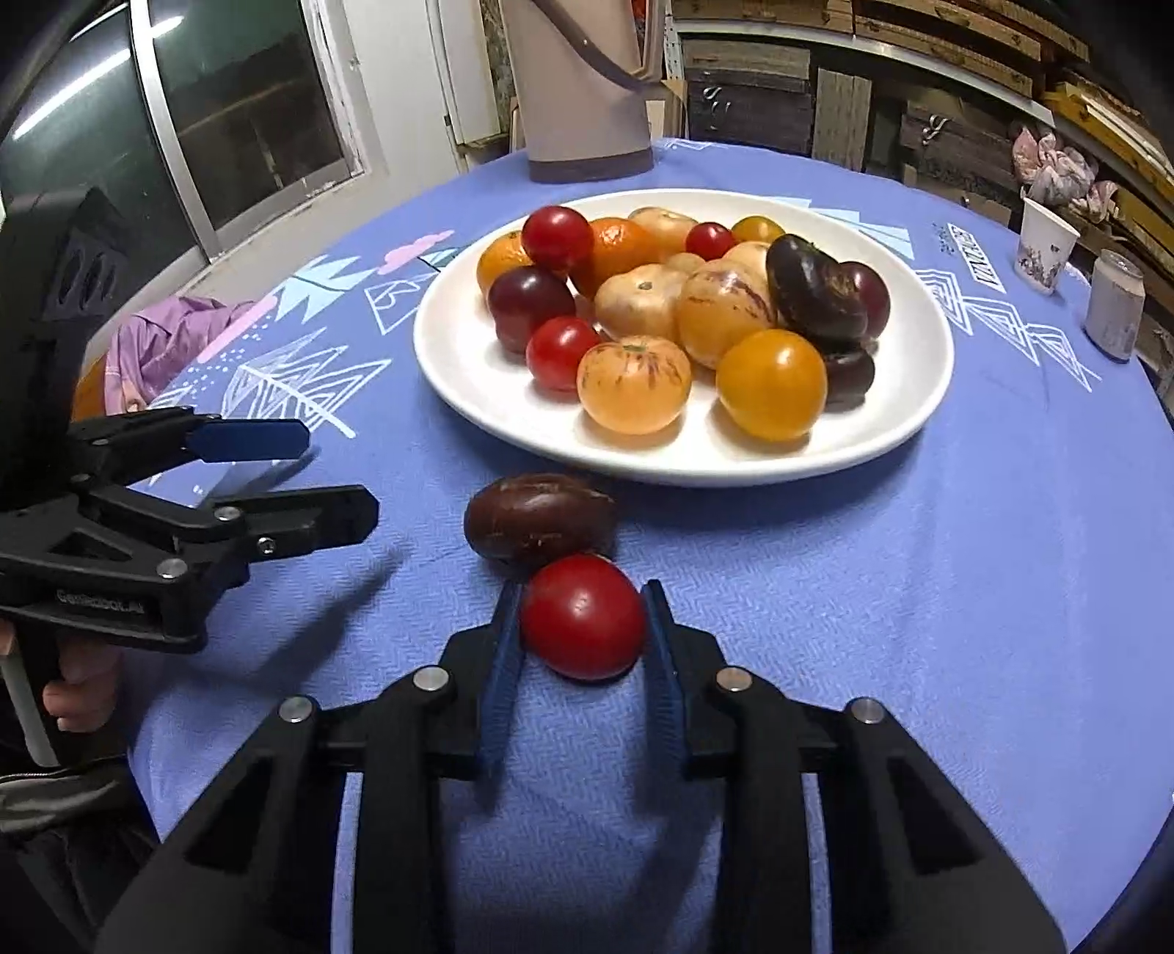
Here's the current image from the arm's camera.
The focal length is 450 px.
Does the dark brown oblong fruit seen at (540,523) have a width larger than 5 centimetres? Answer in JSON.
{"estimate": false}

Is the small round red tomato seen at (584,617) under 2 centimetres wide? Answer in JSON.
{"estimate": false}

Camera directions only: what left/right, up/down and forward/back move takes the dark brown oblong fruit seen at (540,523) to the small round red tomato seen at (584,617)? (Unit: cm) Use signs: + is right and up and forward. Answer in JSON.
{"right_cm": 1.1, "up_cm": -2.1, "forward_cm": -1.0}

